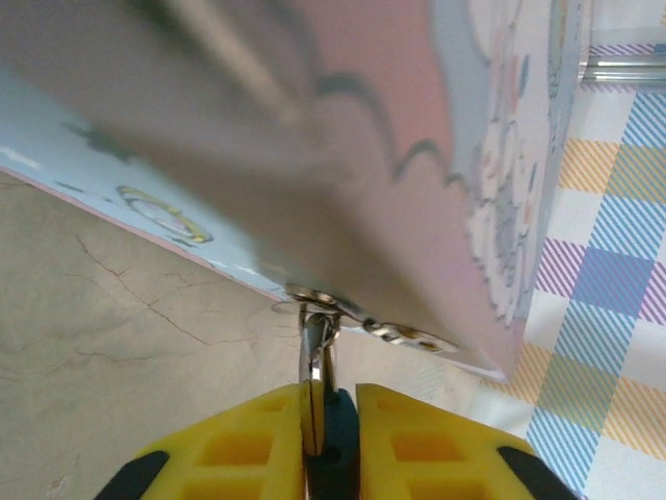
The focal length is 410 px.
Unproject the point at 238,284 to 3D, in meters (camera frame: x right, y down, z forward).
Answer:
(-0.032, 0.012, 0.147)

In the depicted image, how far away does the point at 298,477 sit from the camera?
2.31 inches

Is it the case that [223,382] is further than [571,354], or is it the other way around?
[571,354]

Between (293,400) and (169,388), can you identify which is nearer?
(293,400)

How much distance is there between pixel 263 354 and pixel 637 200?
69.1 cm

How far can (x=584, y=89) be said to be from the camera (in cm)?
69.8

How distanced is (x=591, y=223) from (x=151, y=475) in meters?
0.746

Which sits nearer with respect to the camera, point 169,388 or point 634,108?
point 169,388

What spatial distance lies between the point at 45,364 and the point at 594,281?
0.716 metres

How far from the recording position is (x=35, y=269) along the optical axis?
0.093 metres

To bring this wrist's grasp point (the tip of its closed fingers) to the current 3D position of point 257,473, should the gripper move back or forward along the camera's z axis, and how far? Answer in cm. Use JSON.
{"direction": "back", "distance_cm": 3.5}

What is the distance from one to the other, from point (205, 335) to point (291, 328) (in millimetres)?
48

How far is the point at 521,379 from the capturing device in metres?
0.643

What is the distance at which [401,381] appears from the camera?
0.316 meters

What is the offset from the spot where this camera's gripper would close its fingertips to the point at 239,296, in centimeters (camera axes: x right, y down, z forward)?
(-3.3, -1.9, 5.6)

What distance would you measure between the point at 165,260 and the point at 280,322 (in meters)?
0.065

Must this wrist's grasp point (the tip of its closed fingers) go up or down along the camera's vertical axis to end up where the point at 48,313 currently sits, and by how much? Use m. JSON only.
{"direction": "up", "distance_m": 0.020}

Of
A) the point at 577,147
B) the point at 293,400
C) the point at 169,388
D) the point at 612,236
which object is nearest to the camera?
the point at 293,400

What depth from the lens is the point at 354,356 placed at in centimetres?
23.9

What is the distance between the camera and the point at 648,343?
22.69 inches

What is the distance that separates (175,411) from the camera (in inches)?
5.46

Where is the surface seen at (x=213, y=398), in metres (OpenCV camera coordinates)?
(-0.042, 0.055, 0.152)

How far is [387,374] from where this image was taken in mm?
289

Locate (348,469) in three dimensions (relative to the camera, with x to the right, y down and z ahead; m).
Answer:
(0.004, 0.037, 0.069)

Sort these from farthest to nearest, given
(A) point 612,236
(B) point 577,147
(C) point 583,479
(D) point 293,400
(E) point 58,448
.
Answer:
(B) point 577,147, (A) point 612,236, (C) point 583,479, (E) point 58,448, (D) point 293,400

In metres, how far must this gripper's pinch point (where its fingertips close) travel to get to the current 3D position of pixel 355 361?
0.153

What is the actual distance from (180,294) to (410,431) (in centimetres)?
8.5
